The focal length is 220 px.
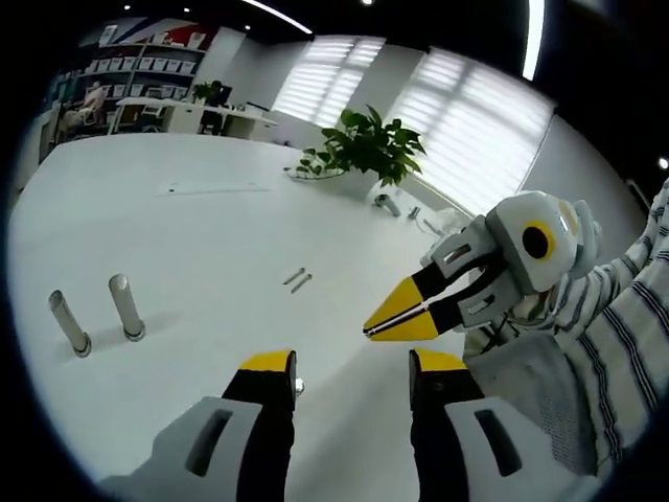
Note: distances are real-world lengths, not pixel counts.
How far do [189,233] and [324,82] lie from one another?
3605 mm

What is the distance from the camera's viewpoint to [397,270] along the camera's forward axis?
0.484 meters

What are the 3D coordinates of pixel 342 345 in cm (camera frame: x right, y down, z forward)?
(-0.8, 10.7, 24.8)

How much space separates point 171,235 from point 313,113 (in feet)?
11.211

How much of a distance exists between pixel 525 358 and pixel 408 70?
307.8 cm

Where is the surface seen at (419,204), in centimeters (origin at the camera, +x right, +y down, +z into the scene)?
(54.8, -39.3, 162.4)

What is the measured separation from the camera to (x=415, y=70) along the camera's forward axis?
1946mm

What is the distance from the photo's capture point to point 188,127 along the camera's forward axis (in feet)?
5.796

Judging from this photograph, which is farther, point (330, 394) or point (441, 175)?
point (441, 175)

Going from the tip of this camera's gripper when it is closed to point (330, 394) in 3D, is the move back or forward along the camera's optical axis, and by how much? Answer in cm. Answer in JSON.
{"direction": "forward", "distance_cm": 7.2}

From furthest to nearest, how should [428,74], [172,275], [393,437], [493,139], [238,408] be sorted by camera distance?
1. [428,74]
2. [493,139]
3. [172,275]
4. [393,437]
5. [238,408]

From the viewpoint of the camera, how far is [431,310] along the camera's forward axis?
0.471 ft

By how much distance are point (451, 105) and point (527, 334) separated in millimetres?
2594

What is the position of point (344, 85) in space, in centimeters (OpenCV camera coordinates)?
(-6.4, -246.9, 252.5)

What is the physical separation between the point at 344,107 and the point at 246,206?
2.968 meters

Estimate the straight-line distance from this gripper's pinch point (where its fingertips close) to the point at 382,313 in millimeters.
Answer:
42

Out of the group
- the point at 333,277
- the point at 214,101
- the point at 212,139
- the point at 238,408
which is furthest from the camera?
the point at 214,101

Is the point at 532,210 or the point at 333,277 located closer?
the point at 532,210

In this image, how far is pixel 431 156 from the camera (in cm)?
215.3

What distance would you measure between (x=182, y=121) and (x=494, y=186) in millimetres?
3568

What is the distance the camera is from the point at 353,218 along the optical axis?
63.0 centimetres

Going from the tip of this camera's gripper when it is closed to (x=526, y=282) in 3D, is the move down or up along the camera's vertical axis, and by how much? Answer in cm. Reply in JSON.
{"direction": "up", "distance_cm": 3.8}

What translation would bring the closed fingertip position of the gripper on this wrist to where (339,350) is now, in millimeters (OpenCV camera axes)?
(-15, 52, 124)

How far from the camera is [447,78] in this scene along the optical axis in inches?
70.53

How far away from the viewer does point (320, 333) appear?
0.249 meters

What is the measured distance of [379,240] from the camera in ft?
1.928

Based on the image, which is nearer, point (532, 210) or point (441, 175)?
point (532, 210)
